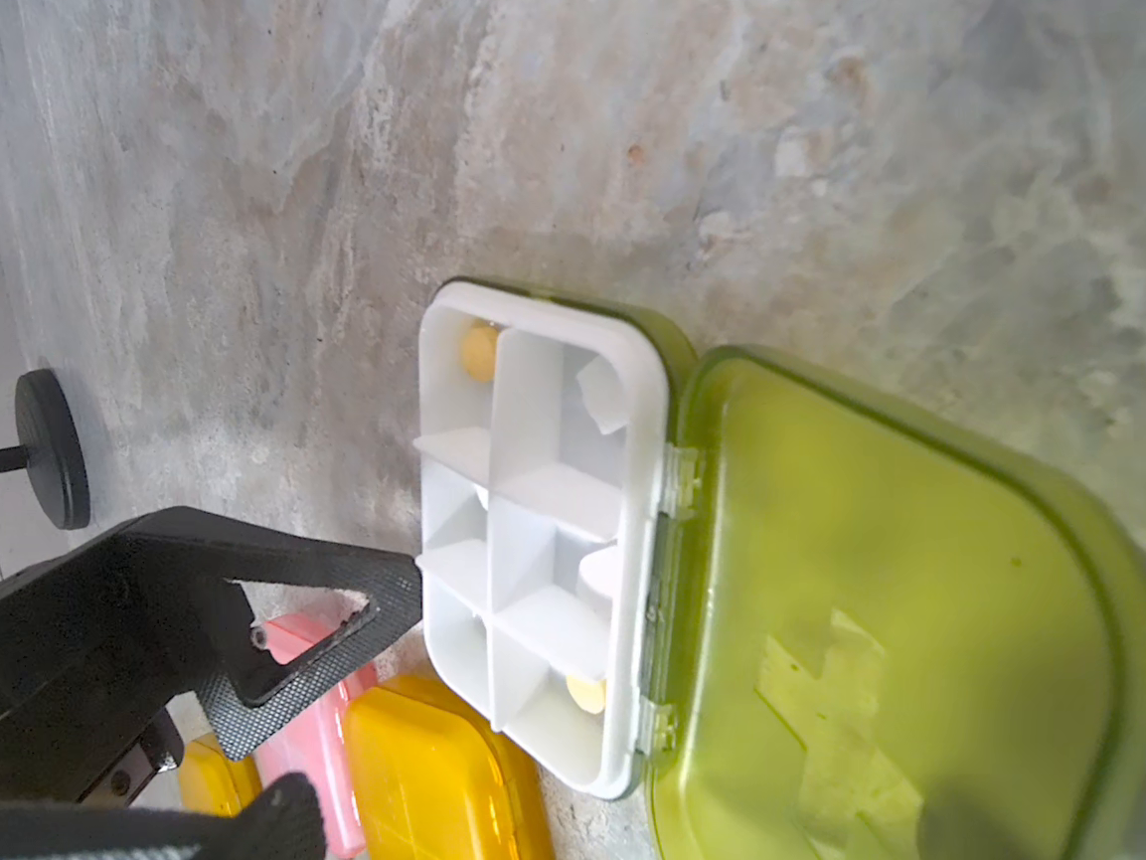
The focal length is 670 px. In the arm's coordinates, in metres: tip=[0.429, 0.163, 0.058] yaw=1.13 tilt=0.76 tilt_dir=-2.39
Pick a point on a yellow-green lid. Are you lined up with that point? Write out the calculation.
Yellow-green lid: at (908, 680)
Going straight down, the gripper lands at: (759, 675)
Error right in the picture ~ 0.026 m
Error up in the picture ~ 0.010 m
Picture right, in the arm's axes = (cos(yaw), sin(yaw)) = (cos(1.13), sin(1.13)) = (0.427, 0.904)
Picture up, in the arm's axes = (-sin(yaw), cos(yaw)) = (-0.904, 0.427)
Move = error right * picture right + error up * picture up = 0.026 * (0.427, 0.904) + 0.010 * (-0.904, 0.427) = (0.002, 0.028) m
New position = tip + move = (0.429, 0.163) + (0.002, 0.028) = (0.431, 0.191) m
Distance to move = sqrt(0.002**2 + 0.028**2) = 0.028 m
Lined up (within 0.02 m)? 0.028 >= 0.02, so no
